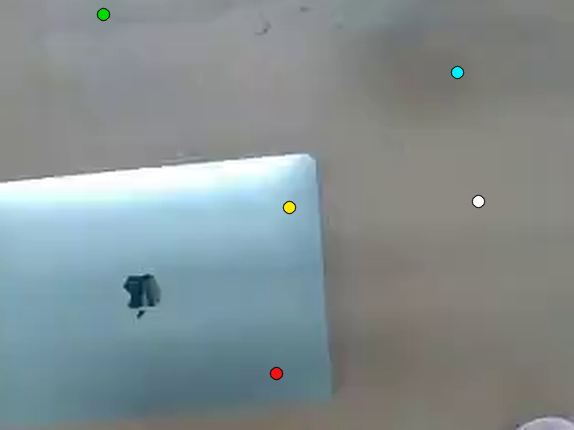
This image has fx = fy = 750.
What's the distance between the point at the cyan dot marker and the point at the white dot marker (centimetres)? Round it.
11 centimeters.
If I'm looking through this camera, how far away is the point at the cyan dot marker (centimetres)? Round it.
63 centimeters.
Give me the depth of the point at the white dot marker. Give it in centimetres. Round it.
65 centimeters.
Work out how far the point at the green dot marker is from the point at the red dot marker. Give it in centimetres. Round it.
33 centimeters.
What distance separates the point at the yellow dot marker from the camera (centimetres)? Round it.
62 centimeters.
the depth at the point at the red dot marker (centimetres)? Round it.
64 centimeters.
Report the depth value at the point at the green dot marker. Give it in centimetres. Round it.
59 centimeters.
